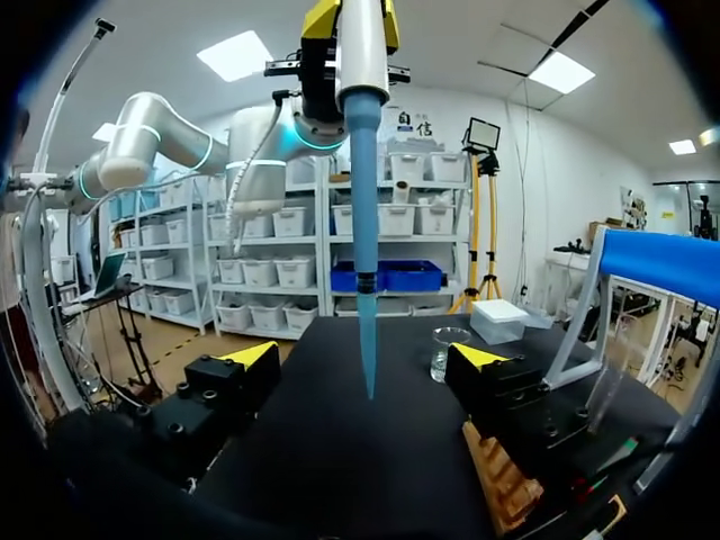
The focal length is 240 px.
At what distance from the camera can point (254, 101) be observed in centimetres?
213.9

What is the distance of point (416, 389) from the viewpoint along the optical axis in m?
0.34

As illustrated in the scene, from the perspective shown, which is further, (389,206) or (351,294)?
(351,294)

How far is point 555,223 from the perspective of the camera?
2144mm

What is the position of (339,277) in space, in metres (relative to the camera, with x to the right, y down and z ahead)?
(-0.195, 0.112, 1.788)

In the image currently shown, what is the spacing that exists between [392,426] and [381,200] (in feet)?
6.71

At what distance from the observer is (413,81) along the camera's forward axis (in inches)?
77.79

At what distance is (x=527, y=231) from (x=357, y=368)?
2.60 m

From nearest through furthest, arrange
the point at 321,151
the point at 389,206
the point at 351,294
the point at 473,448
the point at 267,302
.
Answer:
the point at 473,448
the point at 321,151
the point at 389,206
the point at 351,294
the point at 267,302

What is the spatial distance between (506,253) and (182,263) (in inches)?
154.06

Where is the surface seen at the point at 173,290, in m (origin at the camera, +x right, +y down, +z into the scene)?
(-2.419, 0.359, 2.273)

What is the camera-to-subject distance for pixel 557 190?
2.09 m

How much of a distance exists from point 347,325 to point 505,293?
231.4 centimetres

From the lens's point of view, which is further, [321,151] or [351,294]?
[351,294]

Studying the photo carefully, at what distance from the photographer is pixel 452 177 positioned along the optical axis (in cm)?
168.8

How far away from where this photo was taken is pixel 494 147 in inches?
57.91

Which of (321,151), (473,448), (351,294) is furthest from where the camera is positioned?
(351,294)

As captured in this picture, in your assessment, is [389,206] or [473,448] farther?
[389,206]

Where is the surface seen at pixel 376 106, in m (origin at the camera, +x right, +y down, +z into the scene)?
(0.005, -0.070, 0.090)

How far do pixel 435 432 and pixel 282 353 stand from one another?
1838 mm

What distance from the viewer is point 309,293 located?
187.5 cm

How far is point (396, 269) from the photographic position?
2.10 meters

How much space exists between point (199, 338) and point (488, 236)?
3.14 m
